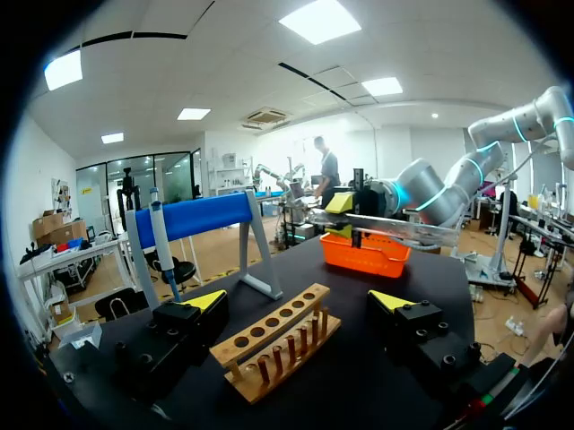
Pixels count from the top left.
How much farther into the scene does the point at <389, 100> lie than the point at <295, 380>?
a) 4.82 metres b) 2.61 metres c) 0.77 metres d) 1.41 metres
b)
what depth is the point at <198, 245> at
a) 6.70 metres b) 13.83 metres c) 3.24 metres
c)
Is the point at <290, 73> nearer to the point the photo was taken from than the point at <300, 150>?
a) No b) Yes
b)
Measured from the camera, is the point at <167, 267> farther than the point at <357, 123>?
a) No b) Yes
a)
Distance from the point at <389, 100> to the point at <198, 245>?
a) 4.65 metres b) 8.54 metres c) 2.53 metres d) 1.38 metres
a)
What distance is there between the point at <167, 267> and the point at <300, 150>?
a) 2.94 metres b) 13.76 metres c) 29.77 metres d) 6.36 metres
d)
